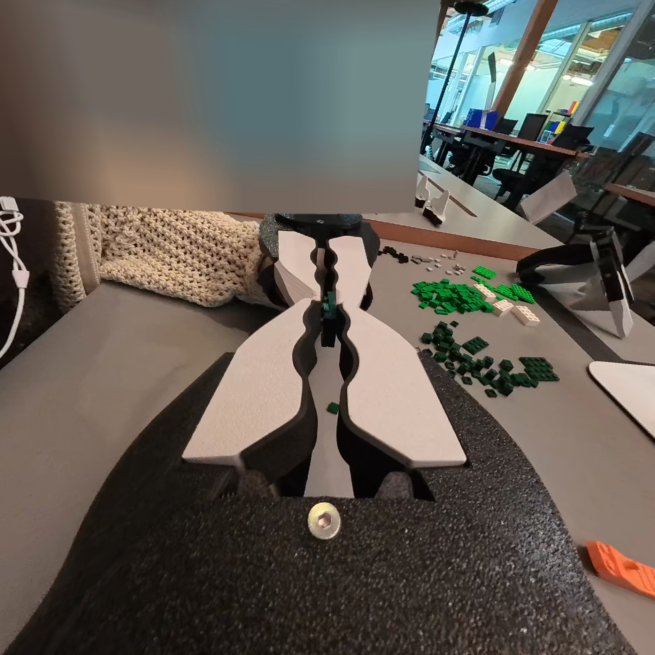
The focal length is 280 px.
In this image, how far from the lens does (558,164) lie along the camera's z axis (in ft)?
9.053

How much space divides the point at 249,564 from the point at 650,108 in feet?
19.830

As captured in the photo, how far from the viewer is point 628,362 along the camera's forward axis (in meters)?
0.351

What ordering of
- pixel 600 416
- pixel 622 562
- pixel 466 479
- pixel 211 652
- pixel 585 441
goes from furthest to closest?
pixel 600 416, pixel 585 441, pixel 622 562, pixel 466 479, pixel 211 652

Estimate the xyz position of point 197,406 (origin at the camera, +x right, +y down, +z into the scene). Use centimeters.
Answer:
(-3.5, 2.1, 7.5)

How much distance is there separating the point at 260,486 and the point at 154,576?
20 millimetres

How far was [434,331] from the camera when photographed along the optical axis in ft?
1.056

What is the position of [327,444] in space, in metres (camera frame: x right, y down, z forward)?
(0.000, 0.084, 0.202)

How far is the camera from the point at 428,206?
59.0cm

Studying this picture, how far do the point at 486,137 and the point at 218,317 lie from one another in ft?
12.835

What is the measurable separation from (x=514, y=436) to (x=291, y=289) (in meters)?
0.222

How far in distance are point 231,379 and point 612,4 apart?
6798 mm

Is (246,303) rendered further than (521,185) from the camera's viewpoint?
No

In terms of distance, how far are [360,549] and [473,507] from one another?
0.083ft

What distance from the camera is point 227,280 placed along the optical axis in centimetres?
29.2

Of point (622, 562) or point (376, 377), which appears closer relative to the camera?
point (376, 377)

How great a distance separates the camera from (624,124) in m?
3.770

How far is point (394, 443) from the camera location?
0.219ft

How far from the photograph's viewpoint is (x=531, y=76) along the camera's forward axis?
4.433 metres

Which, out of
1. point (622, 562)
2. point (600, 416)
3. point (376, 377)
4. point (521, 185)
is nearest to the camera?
point (376, 377)

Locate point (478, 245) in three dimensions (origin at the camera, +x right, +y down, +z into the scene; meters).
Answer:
(0.291, -0.158, 0.539)

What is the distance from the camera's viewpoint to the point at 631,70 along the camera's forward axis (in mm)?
3689
